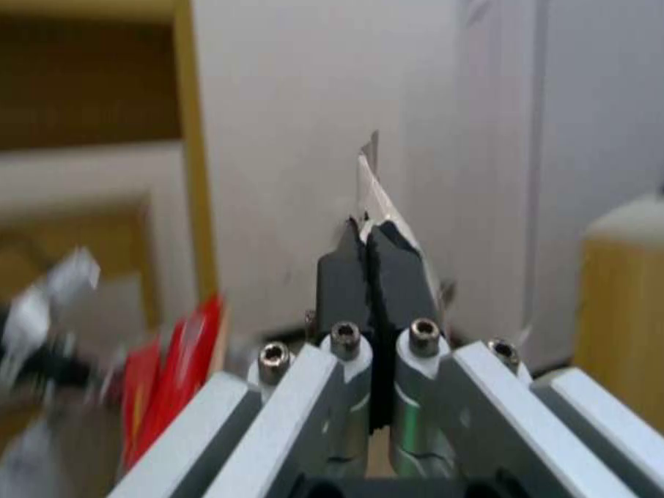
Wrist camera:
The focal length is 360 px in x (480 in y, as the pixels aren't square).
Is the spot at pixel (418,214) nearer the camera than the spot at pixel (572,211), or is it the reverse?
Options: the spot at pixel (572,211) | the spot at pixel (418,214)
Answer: the spot at pixel (572,211)
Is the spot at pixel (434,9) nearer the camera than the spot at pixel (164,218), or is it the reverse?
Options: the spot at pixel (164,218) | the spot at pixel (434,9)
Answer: the spot at pixel (164,218)
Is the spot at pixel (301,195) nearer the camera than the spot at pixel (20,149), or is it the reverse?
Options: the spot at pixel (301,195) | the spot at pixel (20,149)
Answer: the spot at pixel (20,149)
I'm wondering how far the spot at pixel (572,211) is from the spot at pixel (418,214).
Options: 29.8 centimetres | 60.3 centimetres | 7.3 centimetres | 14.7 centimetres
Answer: 60.3 centimetres
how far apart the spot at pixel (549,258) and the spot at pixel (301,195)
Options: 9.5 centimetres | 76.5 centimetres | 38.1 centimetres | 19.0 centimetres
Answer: 76.5 centimetres
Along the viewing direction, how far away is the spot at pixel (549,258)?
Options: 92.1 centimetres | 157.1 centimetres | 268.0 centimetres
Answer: 92.1 centimetres
